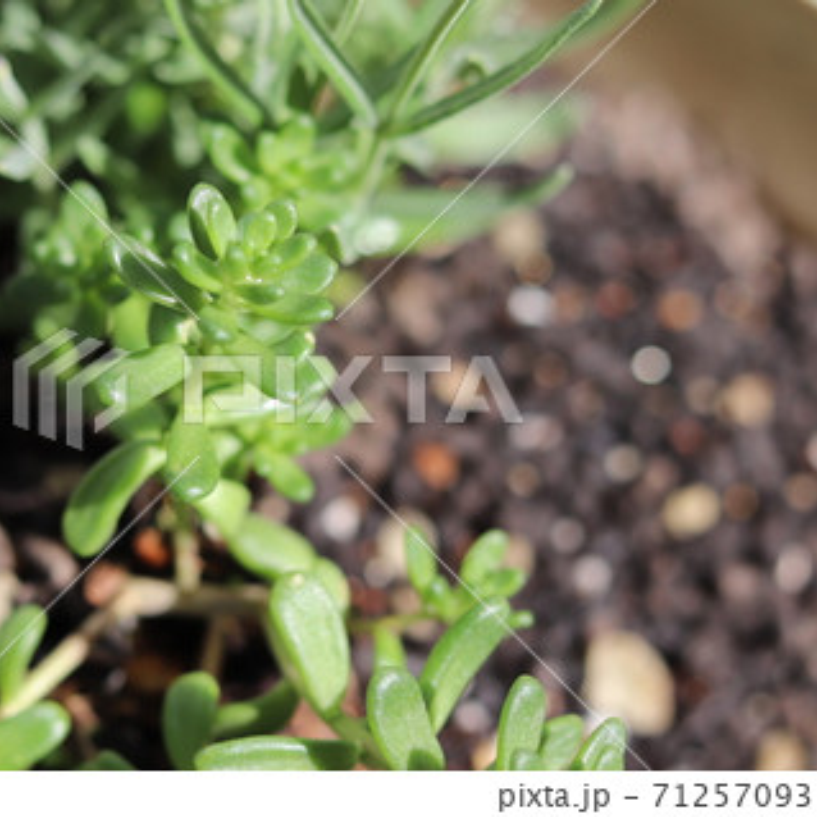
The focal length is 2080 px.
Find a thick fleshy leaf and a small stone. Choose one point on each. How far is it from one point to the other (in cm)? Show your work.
Thick fleshy leaf: pixel (277, 754), depth ≈ 16.9 cm
Small stone: pixel (631, 682), depth ≈ 22.7 cm
Difference in the image plane ≈ 3.9 cm
Depth difference = 22.7 - 16.9 = 5.8 cm
Straight-line distance = sqrt(difference in the image plane^2 + depth difference^2) = sqrt(3.9^2 + 5.8^2) = 7.0 cm
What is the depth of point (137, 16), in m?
0.20
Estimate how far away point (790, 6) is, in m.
0.24
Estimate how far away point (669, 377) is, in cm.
24.6
